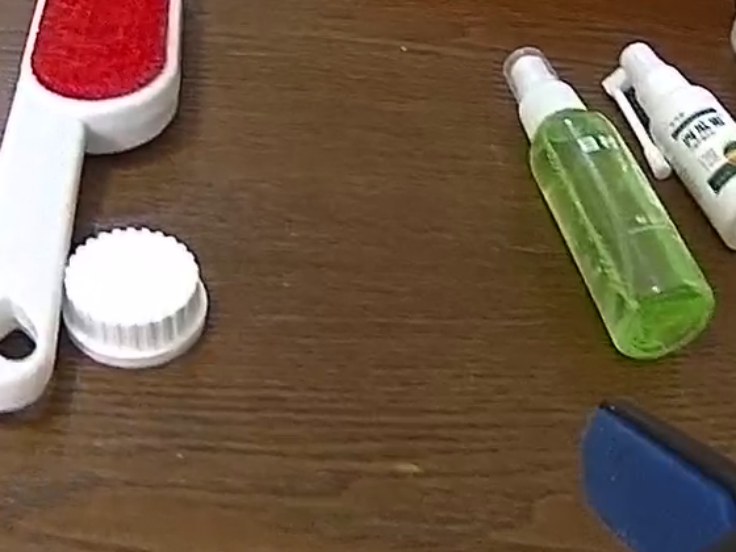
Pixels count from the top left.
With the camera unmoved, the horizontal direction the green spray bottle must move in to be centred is left.
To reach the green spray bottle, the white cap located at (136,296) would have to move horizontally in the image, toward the right.
